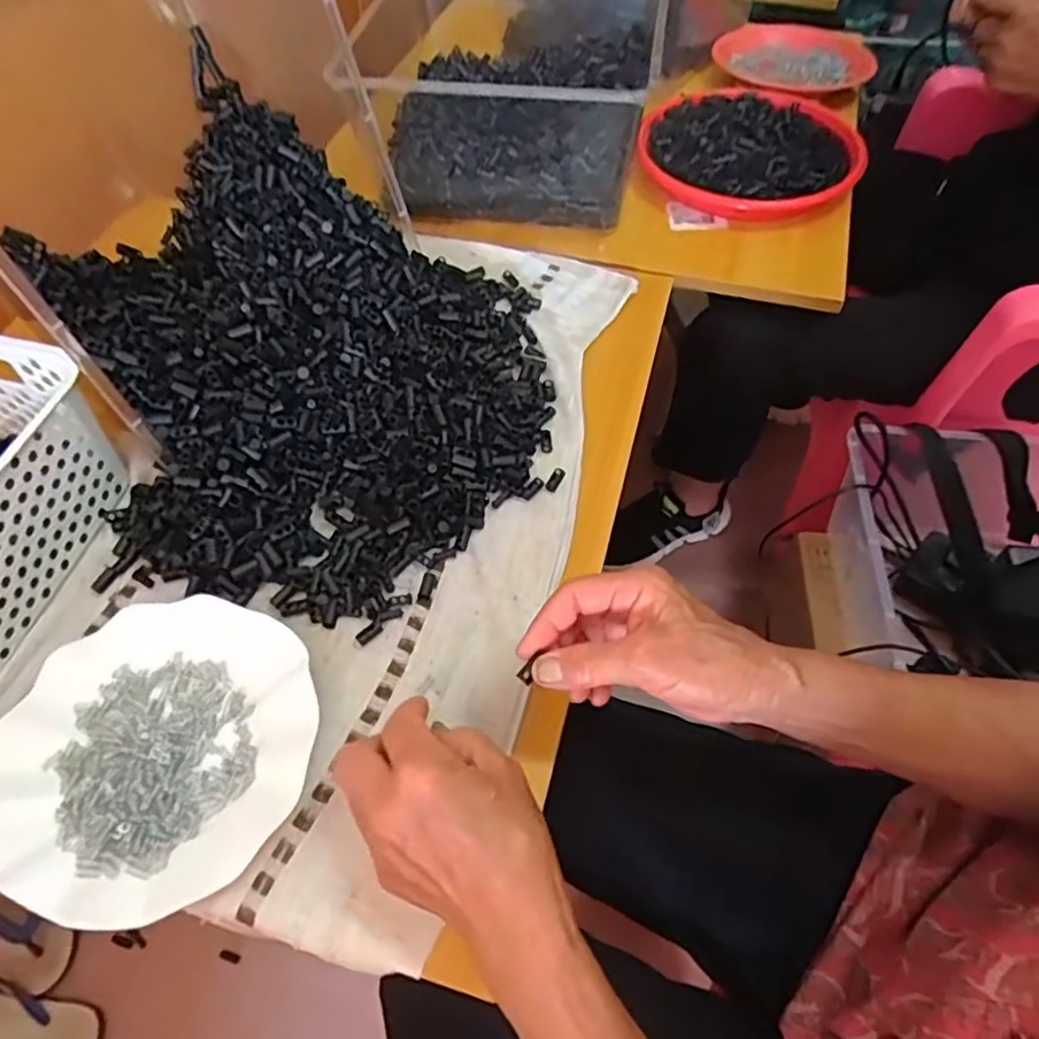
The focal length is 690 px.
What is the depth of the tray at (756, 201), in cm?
75.9
